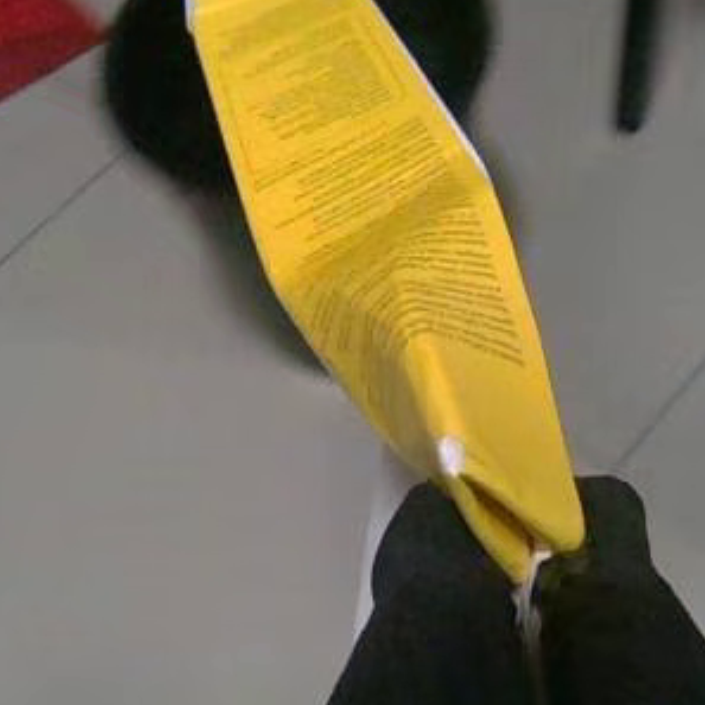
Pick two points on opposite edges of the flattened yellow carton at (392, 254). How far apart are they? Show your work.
Physical size ≈ 3.2 cm
Opposite edges: (279, 300), (502, 211)
Apparent size = √((502 - 279)² + (300 - 211)²) = 240 px
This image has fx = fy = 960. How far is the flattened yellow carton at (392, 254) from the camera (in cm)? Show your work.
Distance = focal length · physical size / apparent size = 960 · 3.2 / 240 = 12.8 cm
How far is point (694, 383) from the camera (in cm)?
71.6
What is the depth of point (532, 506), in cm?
8.3
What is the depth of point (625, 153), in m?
0.80
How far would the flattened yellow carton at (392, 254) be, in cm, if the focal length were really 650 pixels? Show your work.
Distance = focal length · physical size / apparent size = 650 · 3.2 / 240 = 8.7 cm
